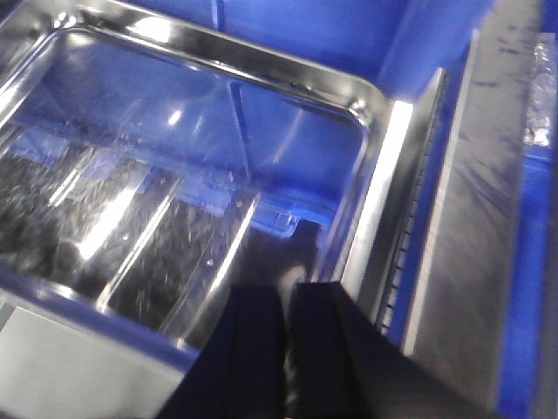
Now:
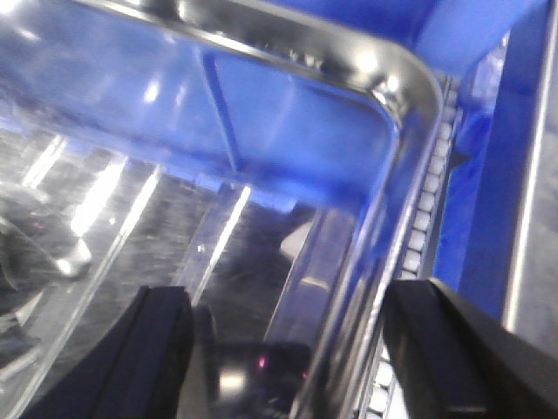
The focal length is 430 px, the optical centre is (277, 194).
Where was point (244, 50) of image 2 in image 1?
[259, 79]
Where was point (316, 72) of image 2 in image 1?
[311, 97]
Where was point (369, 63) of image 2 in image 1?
[346, 90]
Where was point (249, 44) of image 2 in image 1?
[263, 76]
